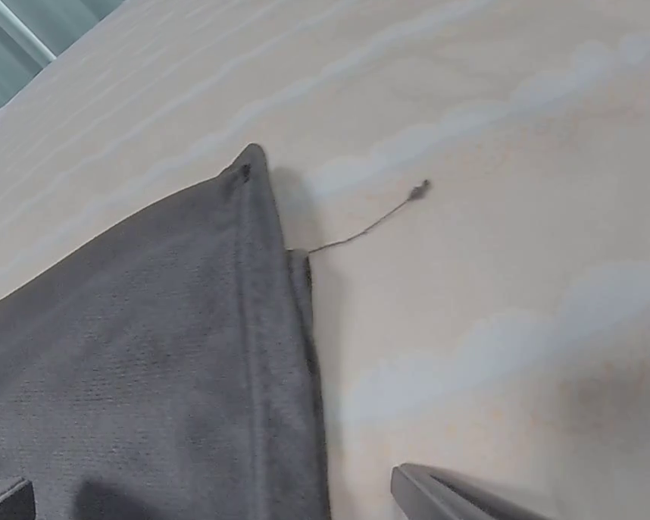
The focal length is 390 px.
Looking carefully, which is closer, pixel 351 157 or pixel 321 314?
pixel 321 314

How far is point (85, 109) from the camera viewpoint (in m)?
0.368

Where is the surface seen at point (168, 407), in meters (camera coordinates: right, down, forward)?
(-0.040, 0.040, 0.094)

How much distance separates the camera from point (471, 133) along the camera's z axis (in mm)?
137

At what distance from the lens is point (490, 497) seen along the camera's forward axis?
7.2cm

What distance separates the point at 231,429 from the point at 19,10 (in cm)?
170.0

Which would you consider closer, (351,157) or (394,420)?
(394,420)

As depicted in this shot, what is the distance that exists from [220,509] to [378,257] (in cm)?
8.2

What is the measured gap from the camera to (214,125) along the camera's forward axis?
0.210 metres

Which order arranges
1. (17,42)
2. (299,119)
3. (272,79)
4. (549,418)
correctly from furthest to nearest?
(17,42), (272,79), (299,119), (549,418)

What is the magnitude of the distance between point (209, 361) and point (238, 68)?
0.211 metres

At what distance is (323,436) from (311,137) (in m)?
0.120

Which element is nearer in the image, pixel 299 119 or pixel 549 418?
pixel 549 418

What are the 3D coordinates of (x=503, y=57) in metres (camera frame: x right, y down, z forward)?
(0.076, -0.080, 0.153)

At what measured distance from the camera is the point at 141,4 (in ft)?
2.160

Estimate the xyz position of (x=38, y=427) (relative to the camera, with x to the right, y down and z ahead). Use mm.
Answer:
(-89, 55, 96)

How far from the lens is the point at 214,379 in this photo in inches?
3.83

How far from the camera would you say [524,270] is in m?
0.104

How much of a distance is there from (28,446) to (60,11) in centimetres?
162.1

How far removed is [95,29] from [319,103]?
101.7 cm

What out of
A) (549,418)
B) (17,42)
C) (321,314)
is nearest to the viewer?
(549,418)

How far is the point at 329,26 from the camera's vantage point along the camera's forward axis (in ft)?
0.741

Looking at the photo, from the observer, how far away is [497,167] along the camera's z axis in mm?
126
